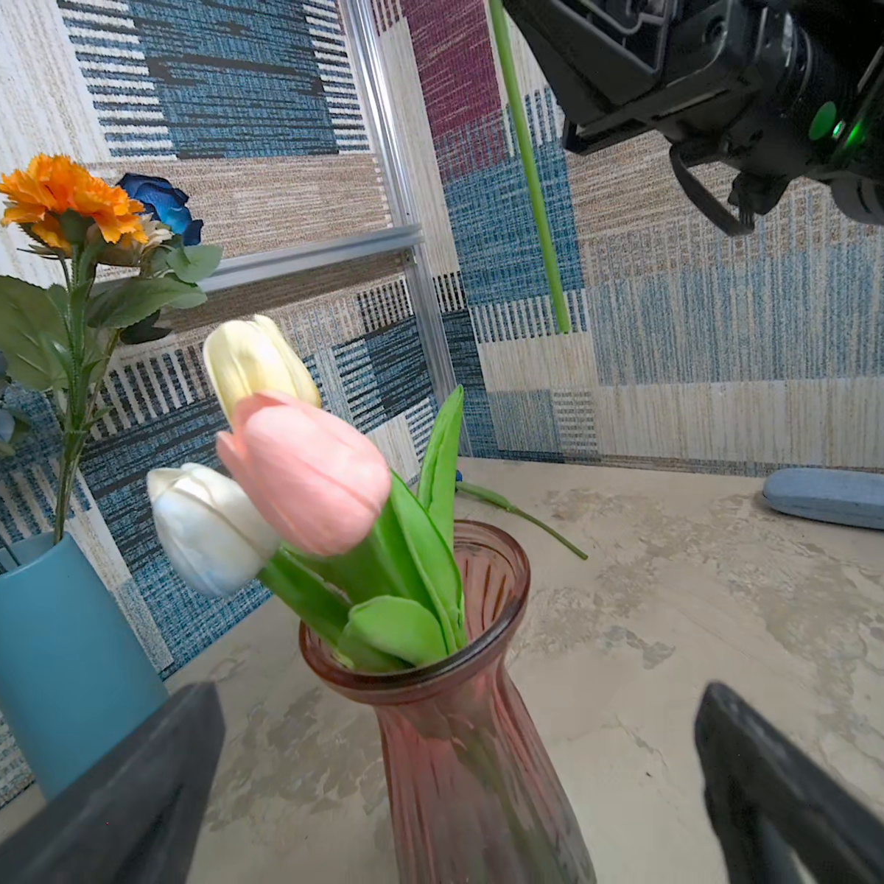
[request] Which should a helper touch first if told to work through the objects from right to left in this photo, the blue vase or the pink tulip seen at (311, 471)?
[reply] the pink tulip
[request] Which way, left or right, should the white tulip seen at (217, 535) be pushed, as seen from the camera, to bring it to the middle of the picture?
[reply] right
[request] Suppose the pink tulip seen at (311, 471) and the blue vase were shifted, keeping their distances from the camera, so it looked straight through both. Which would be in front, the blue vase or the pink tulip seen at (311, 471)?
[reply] the pink tulip
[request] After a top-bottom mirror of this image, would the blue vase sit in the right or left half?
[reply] left
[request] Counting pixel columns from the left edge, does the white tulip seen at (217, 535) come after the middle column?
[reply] no
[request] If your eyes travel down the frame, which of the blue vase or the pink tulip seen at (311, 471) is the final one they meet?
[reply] the blue vase
